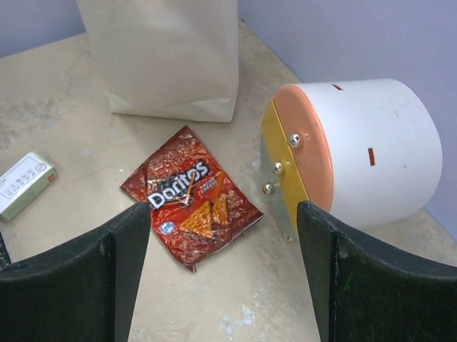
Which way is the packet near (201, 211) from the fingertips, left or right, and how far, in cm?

4.1 cm left, approximately.

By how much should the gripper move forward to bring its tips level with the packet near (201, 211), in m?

0.216 m in the pointing direction.

